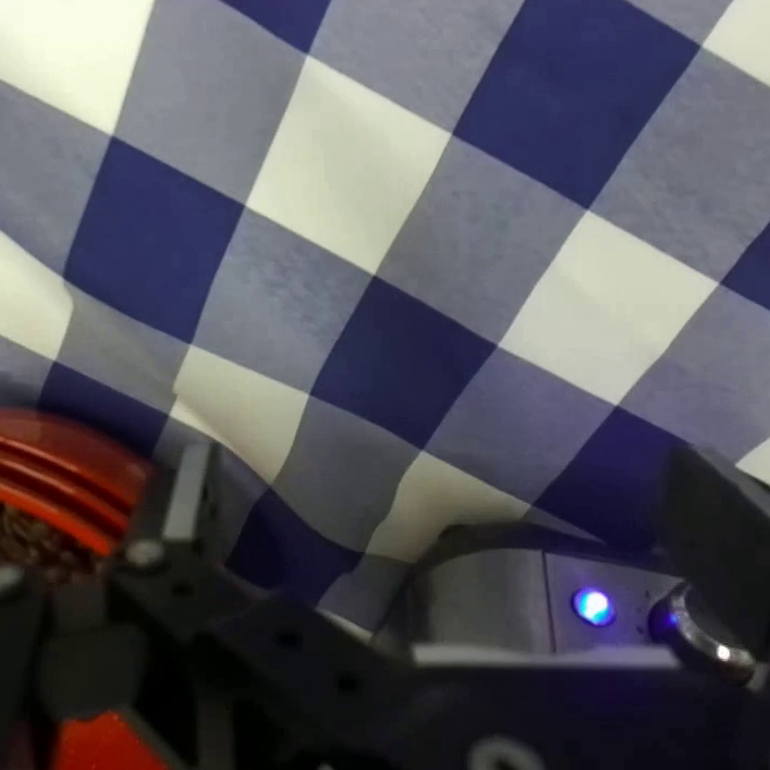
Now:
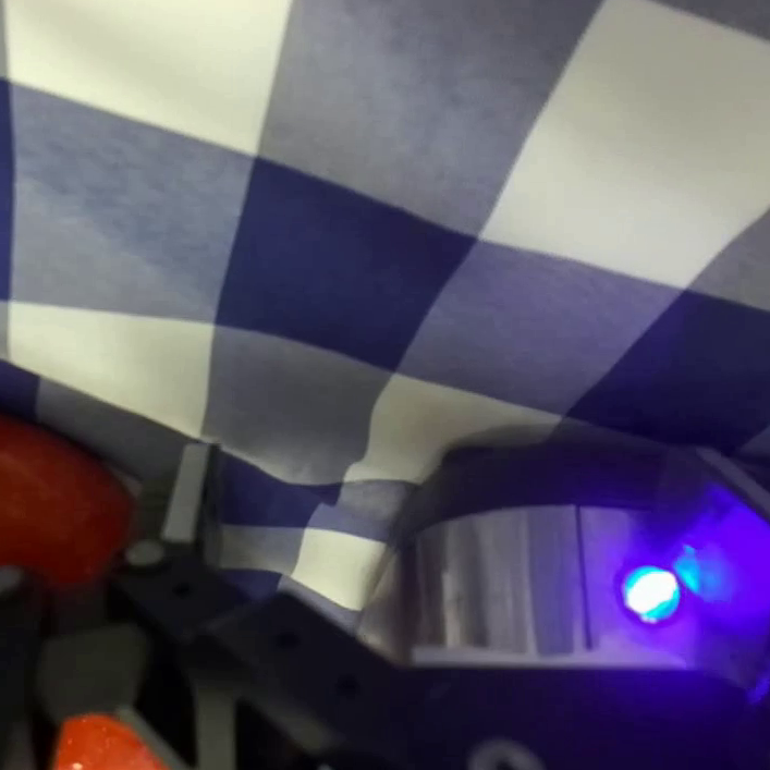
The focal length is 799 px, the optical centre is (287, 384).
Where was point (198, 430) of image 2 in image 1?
[273, 481]
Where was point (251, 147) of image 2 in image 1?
[373, 268]
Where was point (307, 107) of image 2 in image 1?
[415, 249]
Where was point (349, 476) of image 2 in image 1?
[371, 542]
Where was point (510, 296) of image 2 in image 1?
[510, 396]
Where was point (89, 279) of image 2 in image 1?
[239, 344]
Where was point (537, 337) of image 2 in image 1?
[523, 430]
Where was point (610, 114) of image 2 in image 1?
[580, 281]
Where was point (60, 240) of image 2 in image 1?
[232, 312]
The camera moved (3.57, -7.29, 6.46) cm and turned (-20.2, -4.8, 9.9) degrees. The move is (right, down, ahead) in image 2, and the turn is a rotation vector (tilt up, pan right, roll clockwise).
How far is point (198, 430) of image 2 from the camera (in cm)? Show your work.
Match in image 1: (273, 481)
Lens distortion: small
Without the rotation = (273, 481) rotated by (20.2, 4.8, -9.9) degrees = (333, 192)
Disparity in y = 192 - 430 = -238 px
Pixels from centre = 192 - 384 = -192 px
Depth = (focal length * move down - pixels from centre * move ahead) / disparity = (799 * (-7.29) - (-192) * 6.46) / (-238) = (-5824.71 - (-1240.32)) / (-238) = -4584.39 / (-238) = 19.3 cm
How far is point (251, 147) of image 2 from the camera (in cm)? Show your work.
Match in image 1: (373, 268)
Lens distortion: small
Without the rotation = (373, 268) rotated by (20.2, 4.8, -9.9) degrees = (406, -74)
Disparity in y = -74 - 147 = -221 px
Pixels from centre = -74 - 384 = -458 px
Depth = (focal length * move down - pixels from centre * move ahead) / disparity = (799 * (-7.29) - (-458) * 6.46) / (-221) = (-5824.71 - (-2958.68)) / (-221) = -2866.03 / (-221) = 13.0 cm
